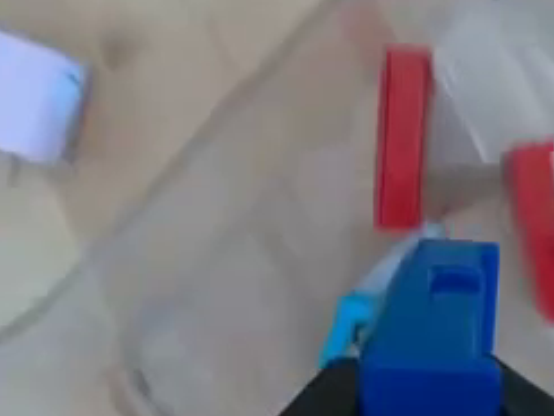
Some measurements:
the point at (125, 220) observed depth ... 0.316 metres
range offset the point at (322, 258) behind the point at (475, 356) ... 0.207 metres
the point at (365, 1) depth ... 0.290 metres
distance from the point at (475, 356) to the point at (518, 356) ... 0.205 metres
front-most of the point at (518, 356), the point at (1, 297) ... the point at (518, 356)
